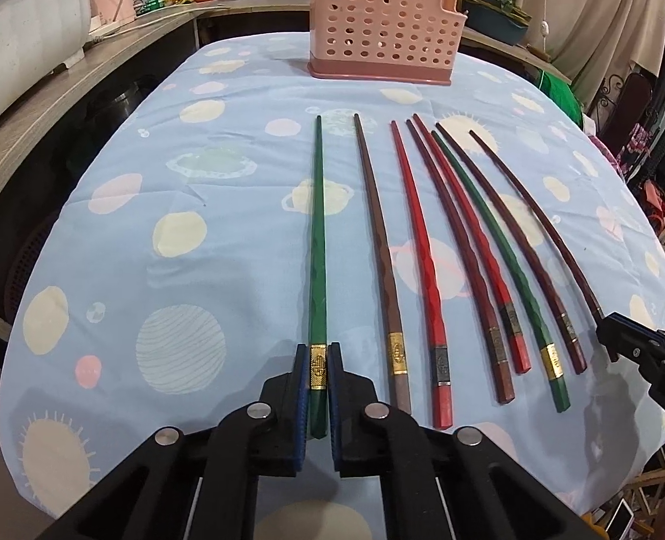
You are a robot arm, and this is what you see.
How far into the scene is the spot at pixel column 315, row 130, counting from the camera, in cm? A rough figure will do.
About 23 centimetres from the camera.

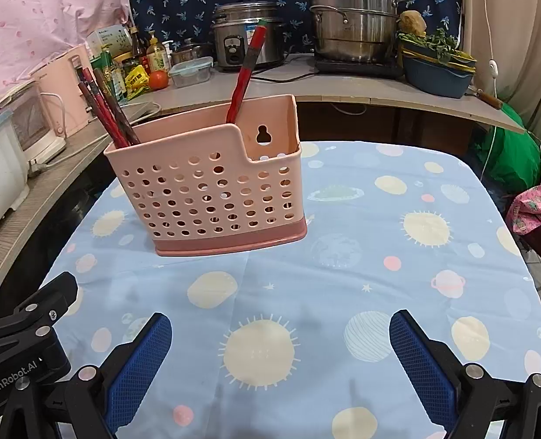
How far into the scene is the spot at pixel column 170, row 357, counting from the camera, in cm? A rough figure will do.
About 22 centimetres from the camera.

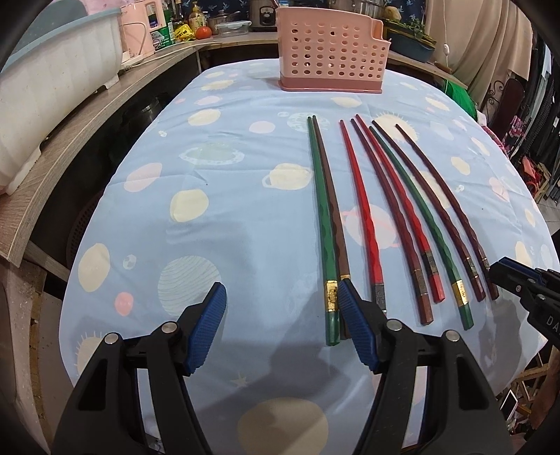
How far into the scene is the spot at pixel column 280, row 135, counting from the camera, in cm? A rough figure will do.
About 22 centimetres from the camera.

